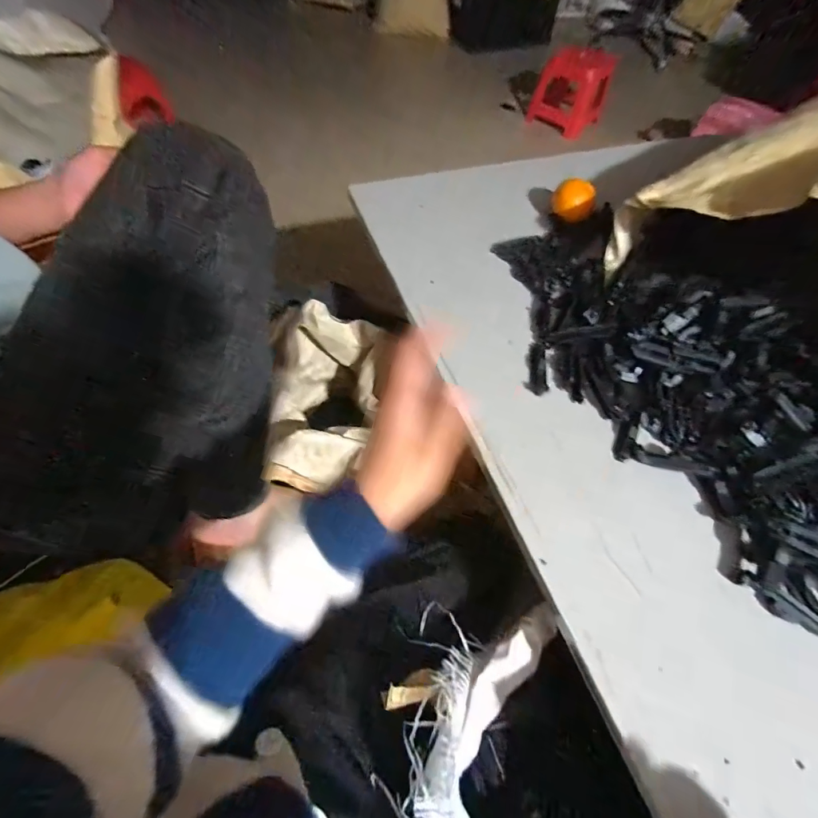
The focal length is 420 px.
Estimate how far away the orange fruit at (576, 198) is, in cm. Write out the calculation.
Edge pixels: (550, 202), (595, 201)
True size ≈ 6.4 cm
Apparent size = sqrt((595 - 550)^2 + (202 - 201)^2) = 45 px
Depth = focal length * true size / apparent size = 420 * 6.4 / 45 = 59.7 cm
